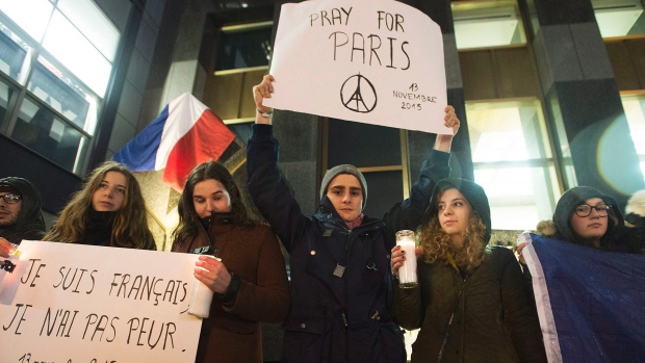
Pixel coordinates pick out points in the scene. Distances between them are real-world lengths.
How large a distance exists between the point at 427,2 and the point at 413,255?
7.07 m

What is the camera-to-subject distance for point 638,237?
9.53 ft

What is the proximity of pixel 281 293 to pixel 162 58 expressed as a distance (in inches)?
313

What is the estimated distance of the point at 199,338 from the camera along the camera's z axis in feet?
6.57

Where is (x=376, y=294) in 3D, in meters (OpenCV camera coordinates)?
(0.34, 0.73, 2.44)

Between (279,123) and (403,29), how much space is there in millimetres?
3912

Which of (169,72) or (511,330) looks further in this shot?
(169,72)

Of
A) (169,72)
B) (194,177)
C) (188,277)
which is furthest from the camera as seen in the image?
(169,72)

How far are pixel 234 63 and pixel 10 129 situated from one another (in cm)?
426

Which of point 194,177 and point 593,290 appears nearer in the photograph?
point 593,290

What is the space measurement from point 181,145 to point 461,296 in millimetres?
4744

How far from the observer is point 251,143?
280 centimetres

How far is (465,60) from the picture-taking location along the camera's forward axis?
7.75 metres

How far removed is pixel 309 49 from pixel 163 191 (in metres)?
3.60

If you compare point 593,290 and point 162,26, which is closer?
point 593,290

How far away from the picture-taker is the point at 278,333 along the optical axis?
396 cm

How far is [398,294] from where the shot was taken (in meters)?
2.29

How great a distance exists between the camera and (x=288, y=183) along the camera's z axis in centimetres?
612

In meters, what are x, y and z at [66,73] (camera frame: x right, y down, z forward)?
(-5.08, -2.14, 7.54)

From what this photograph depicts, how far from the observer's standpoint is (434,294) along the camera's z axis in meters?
2.35

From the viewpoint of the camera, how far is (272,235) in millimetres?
2551

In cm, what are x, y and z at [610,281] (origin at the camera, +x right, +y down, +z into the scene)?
(169, 59, 224)

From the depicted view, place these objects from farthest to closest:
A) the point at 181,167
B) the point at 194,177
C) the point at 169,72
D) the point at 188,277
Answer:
1. the point at 169,72
2. the point at 181,167
3. the point at 194,177
4. the point at 188,277
